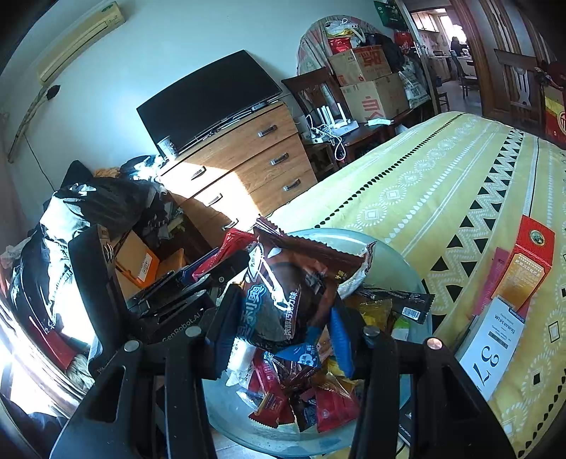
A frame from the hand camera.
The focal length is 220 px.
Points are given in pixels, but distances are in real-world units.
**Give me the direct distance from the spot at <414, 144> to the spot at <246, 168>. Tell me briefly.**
About 824 millimetres.

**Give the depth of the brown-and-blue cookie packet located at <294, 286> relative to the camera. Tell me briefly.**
Somewhere near 99 millimetres.

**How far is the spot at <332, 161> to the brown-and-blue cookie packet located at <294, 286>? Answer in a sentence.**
It's about 1461 millimetres.

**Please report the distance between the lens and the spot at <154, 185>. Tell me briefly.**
Somewhere near 1019 millimetres.

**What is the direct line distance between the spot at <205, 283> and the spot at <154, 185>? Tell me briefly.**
Just about 1121 millimetres.

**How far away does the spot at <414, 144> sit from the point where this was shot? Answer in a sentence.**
I'd say 665 millimetres.

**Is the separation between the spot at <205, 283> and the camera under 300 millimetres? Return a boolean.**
true

